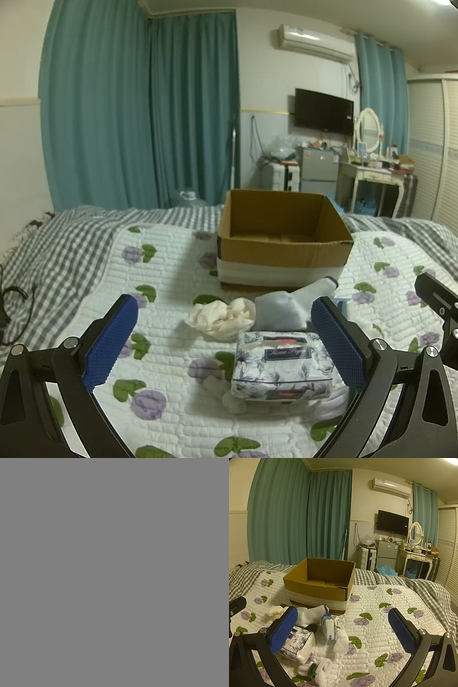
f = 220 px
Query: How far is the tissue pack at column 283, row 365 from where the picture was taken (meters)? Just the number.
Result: 0.187
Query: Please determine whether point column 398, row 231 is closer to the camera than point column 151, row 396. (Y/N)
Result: N
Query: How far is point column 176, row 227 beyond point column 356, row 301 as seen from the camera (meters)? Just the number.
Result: 0.145
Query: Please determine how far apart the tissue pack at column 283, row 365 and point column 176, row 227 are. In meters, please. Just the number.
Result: 0.364
